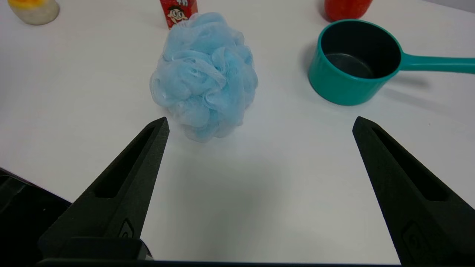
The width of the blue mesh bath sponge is 11.4 centimeters.
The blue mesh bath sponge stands 11.7 centimeters high.
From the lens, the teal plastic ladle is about 38.5 centimeters away.
